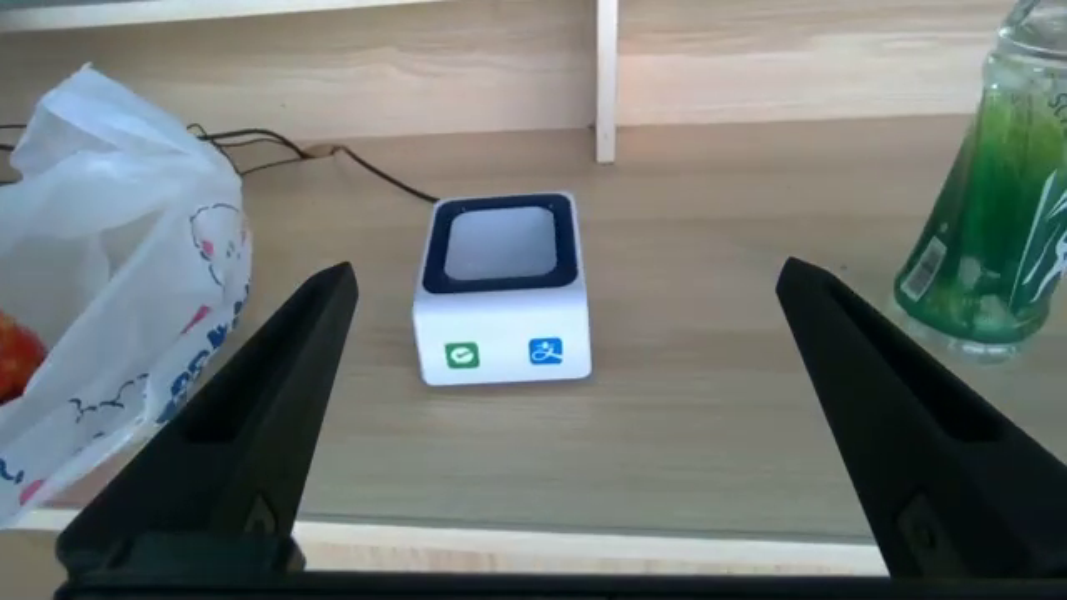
The span of the white barcode scanner from edge to edge is 91 millimetres.
